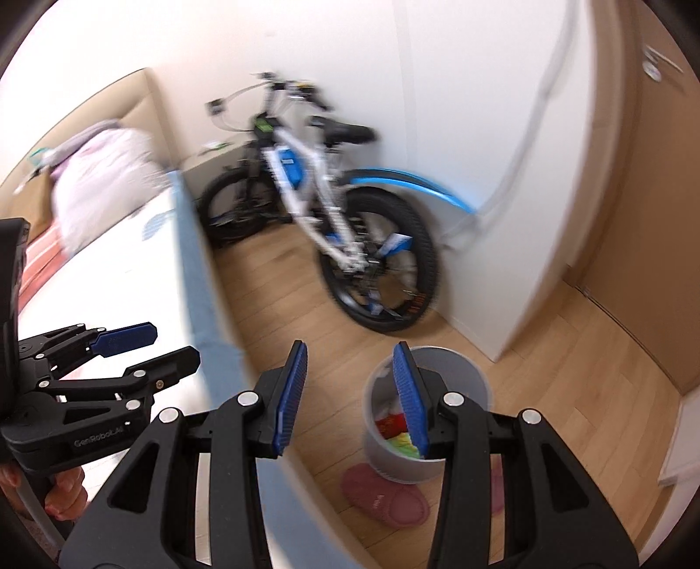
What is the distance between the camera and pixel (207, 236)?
Roughly 117.5cm from the viewpoint.
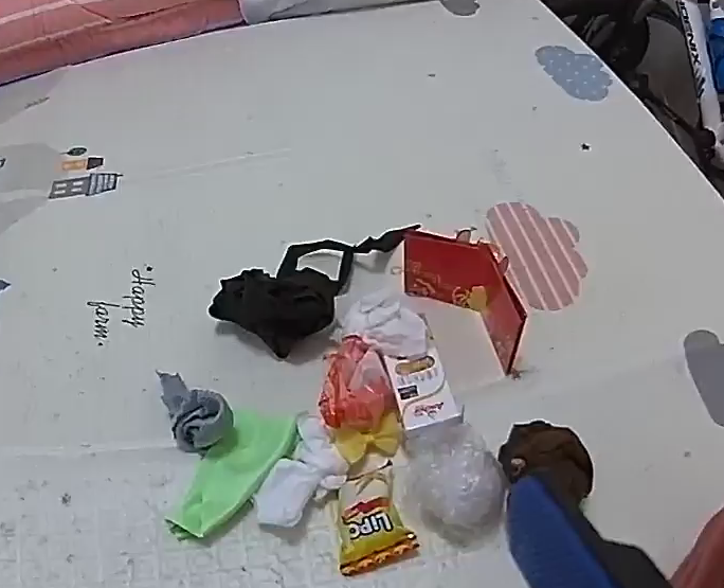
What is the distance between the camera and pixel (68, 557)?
Roughly 49.1cm from the viewpoint.
